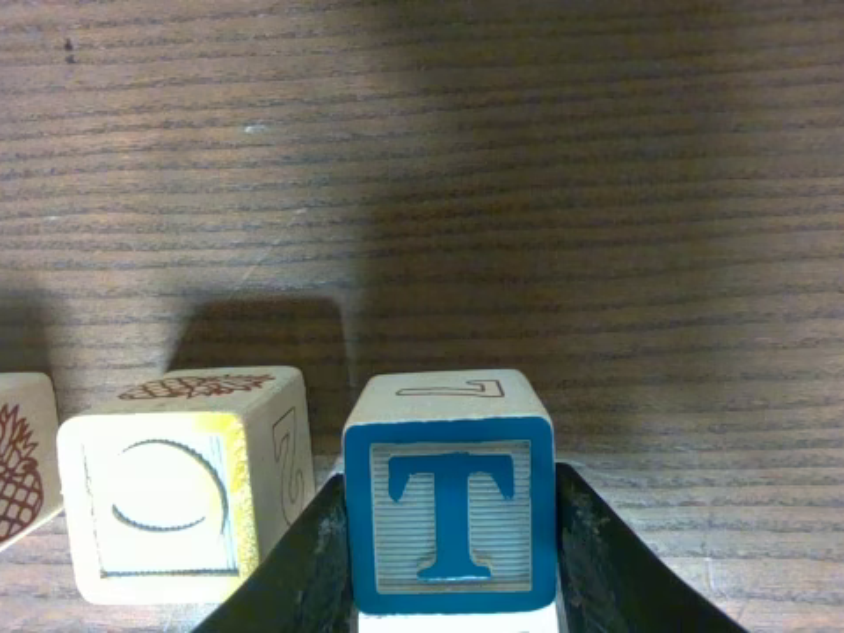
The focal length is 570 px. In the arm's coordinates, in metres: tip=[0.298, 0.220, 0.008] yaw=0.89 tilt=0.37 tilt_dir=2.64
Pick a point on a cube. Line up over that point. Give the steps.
Cube: at (447, 431)
Spot straight below the gripper: (438, 523)
Gap right in the picture ≈ 0.003 m
Gap up in the picture ≈ 0.019 m
Picture right, in the arm's axes = (cos(yaw), sin(yaw)) = (cos(0.89), sin(0.89)) = (0.629, 0.777)
Picture up, in the arm's axes = (-sin(yaw), cos(yaw)) = (-0.777, 0.629)
Move = gap right * picture right + gap up * picture up = 0.003 * (0.629, 0.777) + 0.019 * (-0.777, 0.629) = (-0.013, 0.014) m
Goal = tip + move = (0.298, 0.220) + (-0.013, 0.014) = (0.285, 0.234) m
Distance to move = sqrt((-0.013)^2 + 0.014^2) = 0.019 m
Lined up before the move (within 0.02 m)? 0.019 < 0.02, so yes
